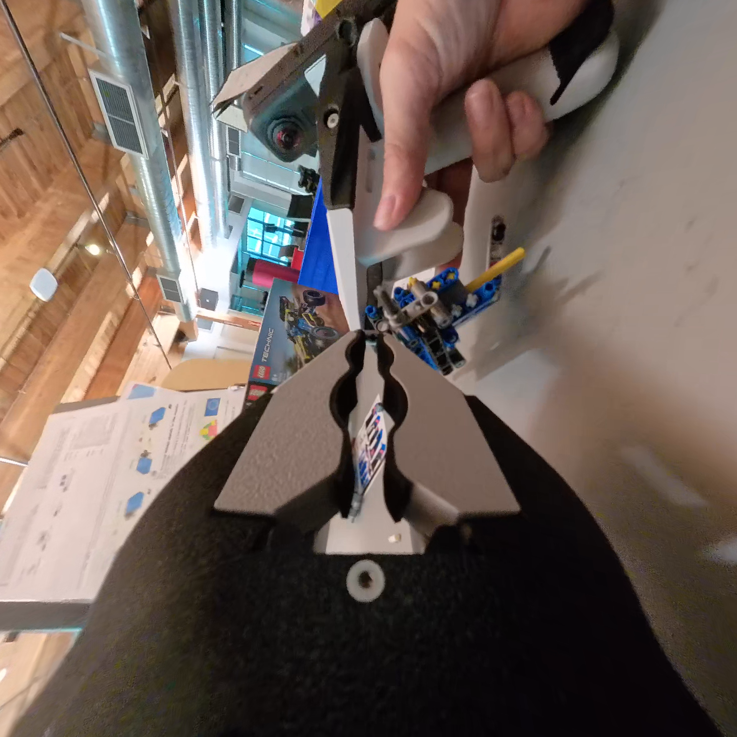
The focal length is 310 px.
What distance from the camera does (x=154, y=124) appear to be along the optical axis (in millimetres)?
3345

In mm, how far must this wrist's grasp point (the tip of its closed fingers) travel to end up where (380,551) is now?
196

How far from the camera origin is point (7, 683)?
137.59 inches

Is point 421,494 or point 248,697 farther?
point 421,494

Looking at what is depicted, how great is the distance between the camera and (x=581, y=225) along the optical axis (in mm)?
134

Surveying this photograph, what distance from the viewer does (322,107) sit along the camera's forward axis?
0.463ft

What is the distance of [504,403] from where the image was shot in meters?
0.156

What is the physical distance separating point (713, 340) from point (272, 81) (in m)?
0.250

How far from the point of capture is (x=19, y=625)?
1.366 ft

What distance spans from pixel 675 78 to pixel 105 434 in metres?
0.715

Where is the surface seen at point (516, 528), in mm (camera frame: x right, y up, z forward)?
(30, -32, 62)

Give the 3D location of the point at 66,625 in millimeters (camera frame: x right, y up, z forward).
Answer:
(-400, -341, 410)

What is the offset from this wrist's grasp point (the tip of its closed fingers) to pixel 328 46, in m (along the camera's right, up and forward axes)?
(-0.022, 0.163, 0.017)

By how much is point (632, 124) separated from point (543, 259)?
2.16 inches

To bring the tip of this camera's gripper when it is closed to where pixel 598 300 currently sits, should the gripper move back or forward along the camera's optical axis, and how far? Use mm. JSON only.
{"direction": "back", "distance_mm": 33}

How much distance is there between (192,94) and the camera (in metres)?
4.772

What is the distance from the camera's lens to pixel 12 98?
269.8cm

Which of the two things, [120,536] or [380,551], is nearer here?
[380,551]

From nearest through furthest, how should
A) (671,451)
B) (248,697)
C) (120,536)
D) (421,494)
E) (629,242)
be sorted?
(248,697)
(421,494)
(671,451)
(629,242)
(120,536)

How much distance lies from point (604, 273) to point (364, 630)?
14.0 cm

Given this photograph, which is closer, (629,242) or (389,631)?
(389,631)

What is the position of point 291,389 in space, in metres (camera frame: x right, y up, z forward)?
(-0.025, -0.007, 0.098)

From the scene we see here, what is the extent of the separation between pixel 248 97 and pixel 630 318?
0.247 meters

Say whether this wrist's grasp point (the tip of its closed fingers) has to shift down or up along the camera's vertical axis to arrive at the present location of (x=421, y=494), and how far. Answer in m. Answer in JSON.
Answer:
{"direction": "down", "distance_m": 0.042}

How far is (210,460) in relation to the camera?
0.075 metres

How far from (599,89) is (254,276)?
2.207 feet

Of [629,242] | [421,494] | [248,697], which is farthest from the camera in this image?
[629,242]
